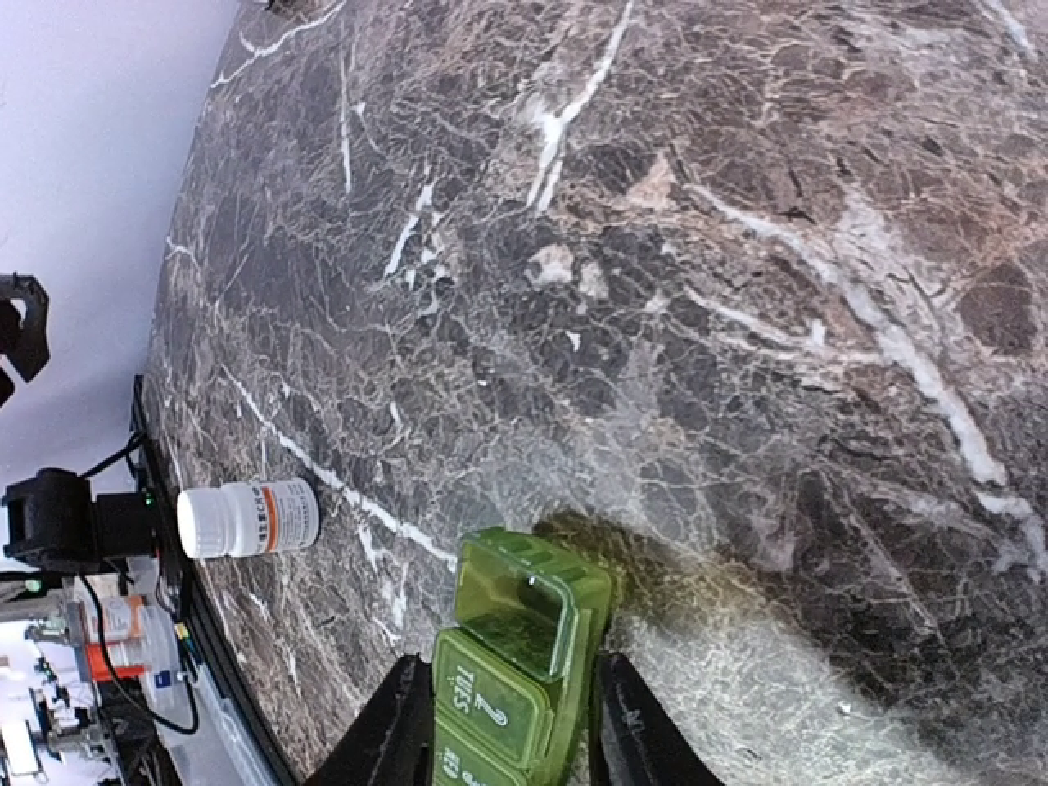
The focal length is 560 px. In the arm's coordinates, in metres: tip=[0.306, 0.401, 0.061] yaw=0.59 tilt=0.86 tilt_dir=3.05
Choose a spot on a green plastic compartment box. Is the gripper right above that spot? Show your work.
Green plastic compartment box: at (533, 605)
Spot straight below the gripper: (615, 626)
Offset right in the image ~ -0.027 m
Offset up in the image ~ -0.001 m
Image right, in the arm's axes = (cos(yaw), sin(yaw)) = (cos(0.59), sin(0.59)) = (0.831, 0.556)
Image up, in the arm's axes = (-sin(yaw), cos(yaw)) = (-0.556, 0.831)
Move = offset right * image right + offset up * image up = -0.027 * (0.831, 0.556) + (-0.001) * (-0.556, 0.831) = (-0.022, -0.016) m
New position = tip + move = (0.306, 0.401) + (-0.022, -0.016) = (0.284, 0.385) m
Length of the move = sqrt((-0.022)**2 + (-0.016)**2) = 0.027 m
Lined up (within 0.02 m)? 0.027 >= 0.02, so no
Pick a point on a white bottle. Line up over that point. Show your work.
White bottle: at (238, 519)
Spot straight below the gripper: (615, 626)
Offset right in the image ~ -0.161 m
Offset up in the image ~ 0.006 m
Image right, in the arm's axes = (cos(yaw), sin(yaw)) = (cos(0.59), sin(0.59)) = (0.831, 0.556)
Image up, in the arm's axes = (-sin(yaw), cos(yaw)) = (-0.556, 0.831)
Move = offset right * image right + offset up * image up = -0.161 * (0.831, 0.556) + 0.006 * (-0.556, 0.831) = (-0.137, -0.085) m
New position = tip + move = (0.306, 0.401) + (-0.137, -0.085) = (0.169, 0.316) m
Length of the move = sqrt((-0.137)**2 + (-0.085)**2) = 0.161 m
Already lined up (within 0.02 m)? 0.161 >= 0.02, so no
